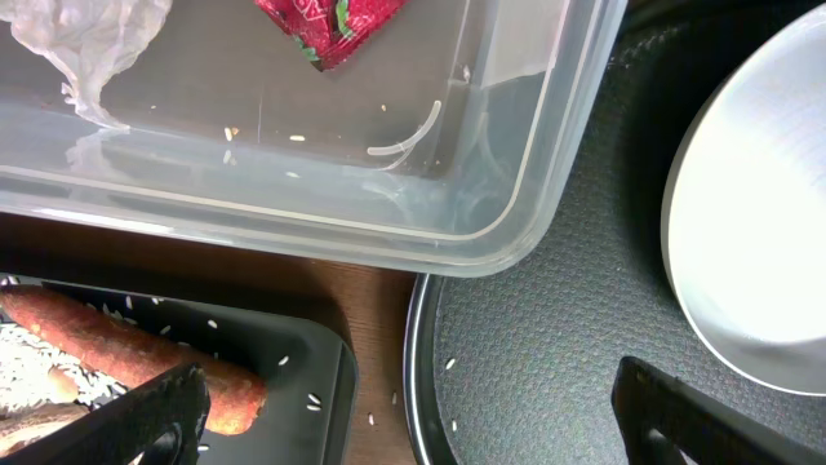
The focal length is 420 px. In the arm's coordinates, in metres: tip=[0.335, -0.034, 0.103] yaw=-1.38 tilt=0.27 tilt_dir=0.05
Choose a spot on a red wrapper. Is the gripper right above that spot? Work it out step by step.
Red wrapper: at (331, 25)
Spot straight below the gripper: (402, 261)
Offset right in the picture ≈ -0.029 m
Offset up in the picture ≈ 0.100 m
Picture right, in the arm's axes = (cos(yaw), sin(yaw)) = (cos(-1.38), sin(-1.38)) = (0.190, -0.982)
Picture up, in the arm's axes = (-sin(yaw), cos(yaw)) = (0.982, 0.190)
Move = offset right × picture right + offset up × picture up = -0.029 × (0.190, -0.982) + 0.100 × (0.982, 0.190) = (0.093, 0.047) m
New position = tip + move = (0.335, -0.034) + (0.093, 0.047) = (0.428, 0.013) m
Length of the move = √(0.093² + 0.047²) = 0.104 m
Lined up (within 0.02 m)? 0.104 ≥ 0.02, so no
